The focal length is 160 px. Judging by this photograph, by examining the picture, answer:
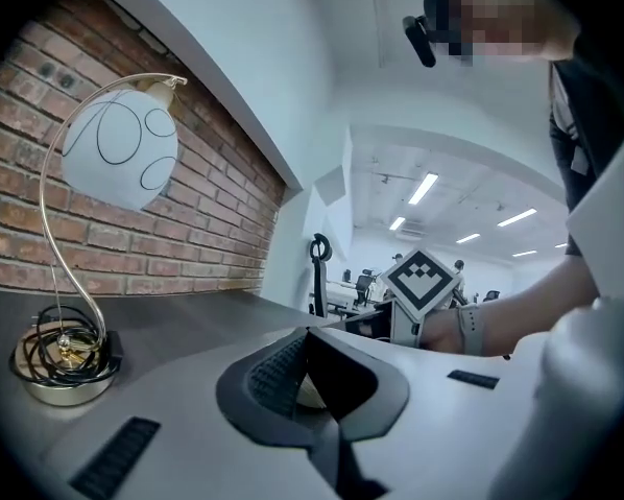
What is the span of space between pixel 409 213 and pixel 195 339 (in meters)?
5.337

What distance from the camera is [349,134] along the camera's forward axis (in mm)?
1064

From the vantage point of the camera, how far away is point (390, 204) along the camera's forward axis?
4.089m

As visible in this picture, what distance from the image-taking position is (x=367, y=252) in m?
4.792

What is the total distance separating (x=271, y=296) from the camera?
0.921 meters

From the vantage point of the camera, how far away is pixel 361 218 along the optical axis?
5.113 m

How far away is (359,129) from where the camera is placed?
44.25 inches

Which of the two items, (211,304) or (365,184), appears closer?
(211,304)

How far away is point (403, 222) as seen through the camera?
472.3 centimetres

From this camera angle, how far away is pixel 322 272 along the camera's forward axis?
845mm

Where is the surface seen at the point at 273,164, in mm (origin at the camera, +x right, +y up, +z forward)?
(-196, 447, 743)

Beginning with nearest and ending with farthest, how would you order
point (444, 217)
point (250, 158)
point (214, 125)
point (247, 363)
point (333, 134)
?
point (247, 363), point (214, 125), point (250, 158), point (333, 134), point (444, 217)

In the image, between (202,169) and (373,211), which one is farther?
(373,211)

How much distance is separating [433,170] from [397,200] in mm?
1442

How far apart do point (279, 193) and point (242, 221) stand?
0.366m

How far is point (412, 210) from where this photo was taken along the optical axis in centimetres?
407.6

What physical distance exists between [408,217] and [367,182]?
227.8 cm

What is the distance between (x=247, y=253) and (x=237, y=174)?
38.5 cm

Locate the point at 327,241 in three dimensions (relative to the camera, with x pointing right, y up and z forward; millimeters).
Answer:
(90, 49, 924)

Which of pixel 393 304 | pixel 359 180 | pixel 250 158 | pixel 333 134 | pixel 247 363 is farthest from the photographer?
pixel 359 180

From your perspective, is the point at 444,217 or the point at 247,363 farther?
the point at 444,217

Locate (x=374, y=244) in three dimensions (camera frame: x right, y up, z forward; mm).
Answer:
(1955, 161, 4786)

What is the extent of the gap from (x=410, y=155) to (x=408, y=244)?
3064 mm
